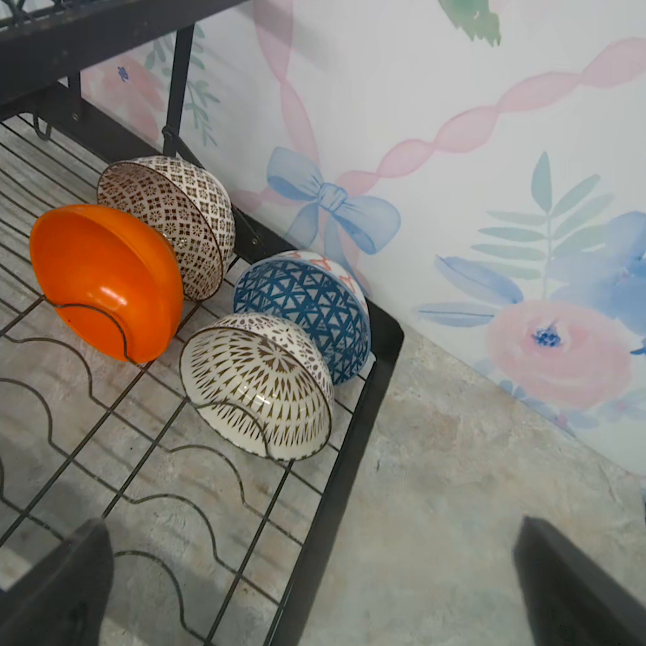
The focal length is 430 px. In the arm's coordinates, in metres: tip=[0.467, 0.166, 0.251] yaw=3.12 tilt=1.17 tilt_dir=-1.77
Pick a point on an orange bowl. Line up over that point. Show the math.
Orange bowl: pixel (106, 281)
Spot straight below the gripper: (168, 617)
Error right in the image ≈ -0.088 m
Error up in the image ≈ 0.188 m
Image right, in the arm's axes = (cos(yaw), sin(yaw)) = (cos(3.12), sin(3.12)) = (-1.000, 0.022)
Image up, in the arm's axes = (-sin(yaw), cos(yaw)) = (-0.022, -1.000)
Move = error right · image right + error up · image up = -0.088 · (-1.000, 0.022) + 0.188 · (-0.022, -1.000) = (0.084, -0.190) m
Goal = tip + move = (0.467, 0.166) + (0.084, -0.190) = (0.551, -0.024) m
Length of the move = √(0.084² + (-0.190)²) = 0.208 m
Lined up before the move (within 0.02 m)? 0.208 ≥ 0.02, so no
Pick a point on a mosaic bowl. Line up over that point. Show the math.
Mosaic bowl: pixel (175, 215)
Spot straight below the gripper: (168, 617)
Error right in the image ≈ -0.051 m
Error up in the image ≈ 0.212 m
Image right, in the arm's axes = (cos(yaw), sin(yaw)) = (cos(3.12), sin(3.12)) = (-1.000, 0.022)
Image up, in the arm's axes = (-sin(yaw), cos(yaw)) = (-0.022, -1.000)
Move = error right · image right + error up · image up = -0.051 · (-1.000, 0.022) + 0.212 · (-0.022, -1.000) = (0.046, -0.213) m
Goal = tip + move = (0.467, 0.166) + (0.046, -0.213) = (0.513, -0.047) m
Length of the move = √(0.046² + (-0.213)²) = 0.218 m
Lined up before the move (within 0.02 m)? 0.218 ≥ 0.02, so no
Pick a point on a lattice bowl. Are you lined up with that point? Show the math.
Lattice bowl: pixel (261, 386)
Spot straight below the gripper: (168, 617)
Error right in the image ≈ 0.039 m
Error up in the image ≈ 0.141 m
Image right, in the arm's axes = (cos(yaw), sin(yaw)) = (cos(3.12), sin(3.12)) = (-1.000, 0.022)
Image up, in the arm's axes = (-sin(yaw), cos(yaw)) = (-0.022, -1.000)
Move = error right · image right + error up · image up = 0.039 · (-1.000, 0.022) + 0.141 · (-0.022, -1.000) = (-0.042, -0.140) m
Goal = tip + move = (0.467, 0.166) + (-0.042, -0.140) = (0.425, 0.026) m
Length of the move = √((-0.042)² + (-0.140)²) = 0.146 m
Lined up (within 0.02 m)? 0.146 ≥ 0.02, so no
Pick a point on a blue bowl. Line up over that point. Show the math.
Blue bowl: pixel (305, 306)
Spot straight below the gripper: (168, 617)
Error right in the image ≈ 0.047 m
Error up in the image ≈ 0.165 m
Image right, in the arm's axes = (cos(yaw), sin(yaw)) = (cos(3.12), sin(3.12)) = (-1.000, 0.022)
Image up, in the arm's axes = (-sin(yaw), cos(yaw)) = (-0.022, -1.000)
Move = error right · image right + error up · image up = 0.047 · (-1.000, 0.022) + 0.165 · (-0.022, -1.000) = (-0.051, -0.164) m
Goal = tip + move = (0.467, 0.166) + (-0.051, -0.164) = (0.416, 0.002) m
Length of the move = √((-0.051)² + (-0.164)²) = 0.172 m
Lined up before the move (within 0.02 m)? 0.172 ≥ 0.02, so no
